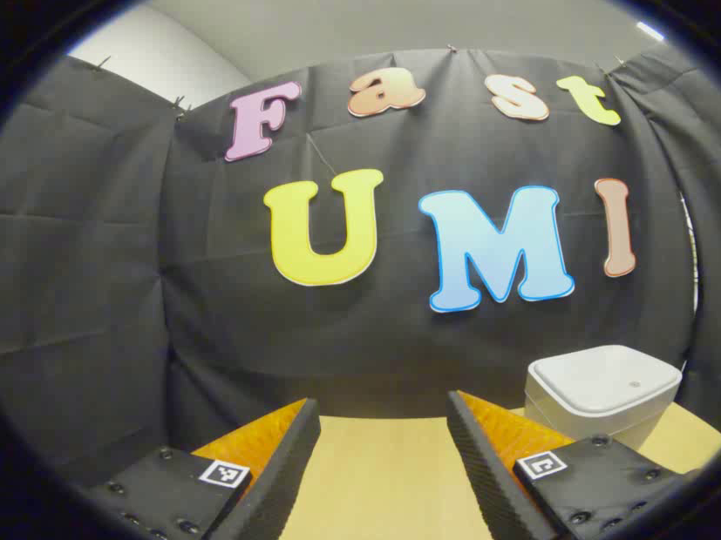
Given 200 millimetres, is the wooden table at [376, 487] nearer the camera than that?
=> no
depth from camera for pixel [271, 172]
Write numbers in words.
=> seven hundred ninety-three millimetres
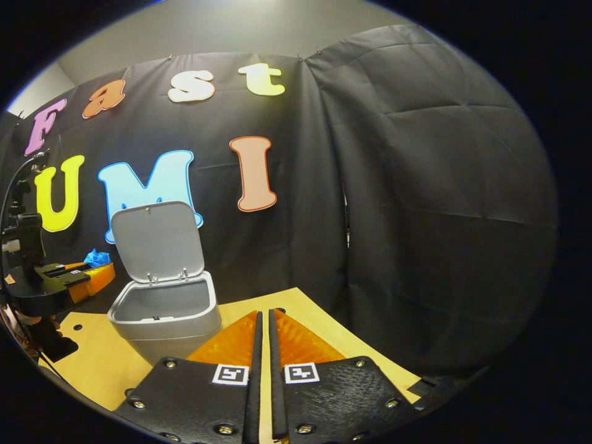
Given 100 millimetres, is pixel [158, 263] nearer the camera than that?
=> no
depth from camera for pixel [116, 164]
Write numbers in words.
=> four hundred thirteen millimetres
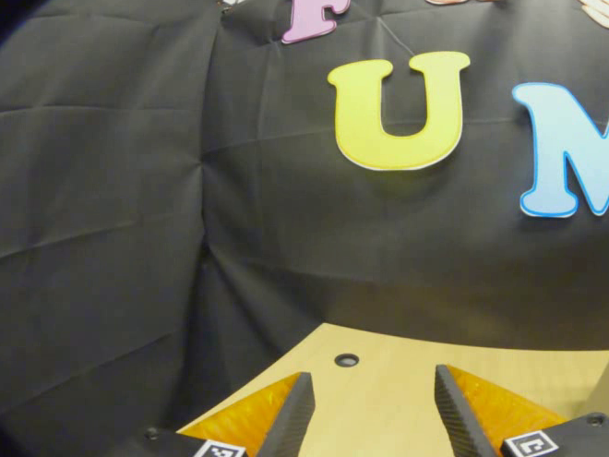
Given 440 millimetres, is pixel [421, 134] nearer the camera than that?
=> no
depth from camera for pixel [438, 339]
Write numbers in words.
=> six hundred eighteen millimetres
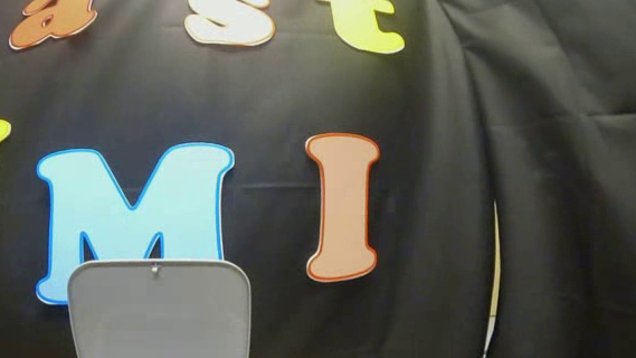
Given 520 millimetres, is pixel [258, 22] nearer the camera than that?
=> no
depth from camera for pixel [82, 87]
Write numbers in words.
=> five hundred forty-two millimetres
